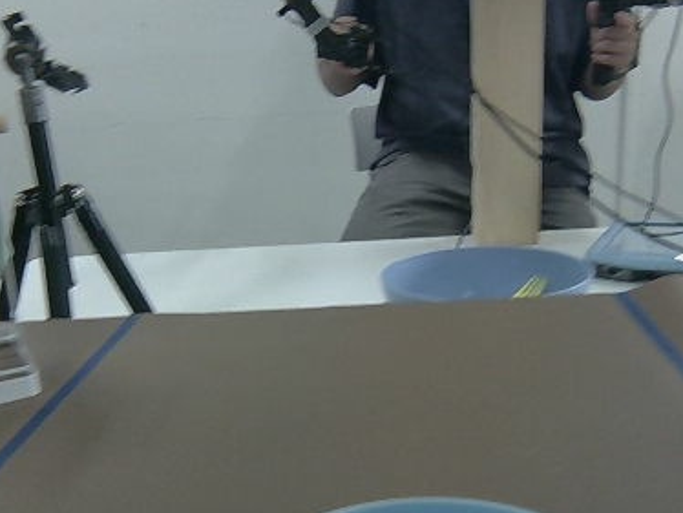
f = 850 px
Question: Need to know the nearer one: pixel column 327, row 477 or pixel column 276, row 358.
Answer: Pixel column 327, row 477

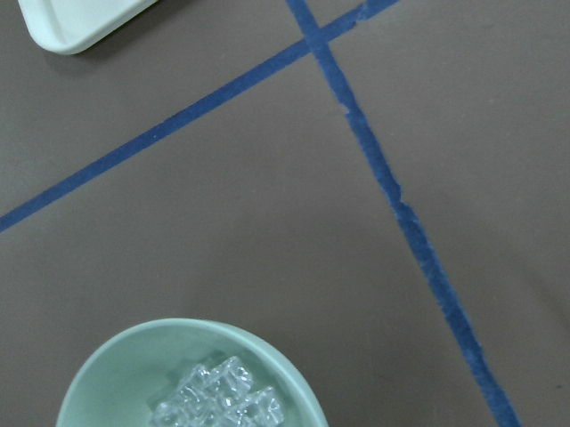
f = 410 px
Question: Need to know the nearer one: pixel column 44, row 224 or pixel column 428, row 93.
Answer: Pixel column 428, row 93

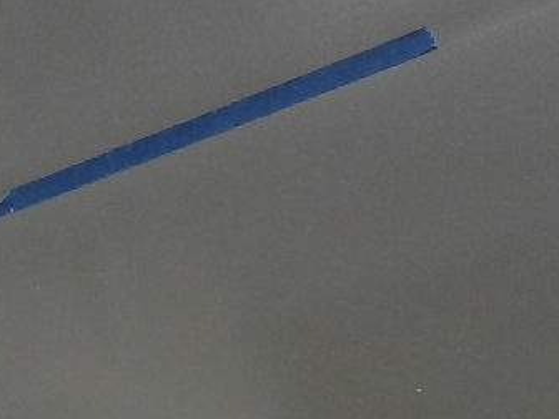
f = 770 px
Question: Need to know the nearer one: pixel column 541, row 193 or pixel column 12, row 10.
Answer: Pixel column 541, row 193

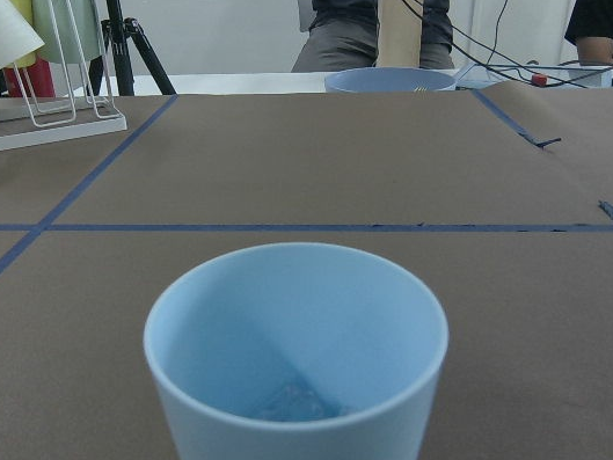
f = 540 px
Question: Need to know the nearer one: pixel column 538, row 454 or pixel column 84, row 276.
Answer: Pixel column 538, row 454

